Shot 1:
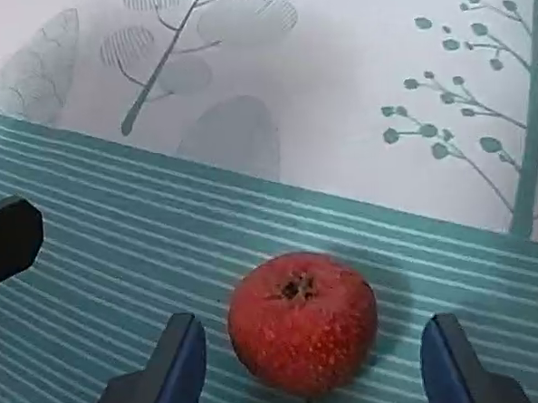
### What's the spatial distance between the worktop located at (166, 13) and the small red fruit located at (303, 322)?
approximately 14.1 cm

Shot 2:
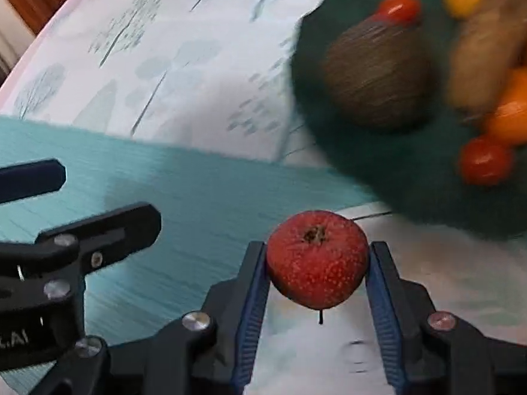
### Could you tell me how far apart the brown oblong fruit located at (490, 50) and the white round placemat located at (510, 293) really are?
approximately 12.3 cm

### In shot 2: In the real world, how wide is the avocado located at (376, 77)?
approximately 6.2 cm

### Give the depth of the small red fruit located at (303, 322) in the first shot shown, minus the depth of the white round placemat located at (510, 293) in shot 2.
-4.8 cm

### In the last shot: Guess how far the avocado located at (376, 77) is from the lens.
approximately 17.5 cm

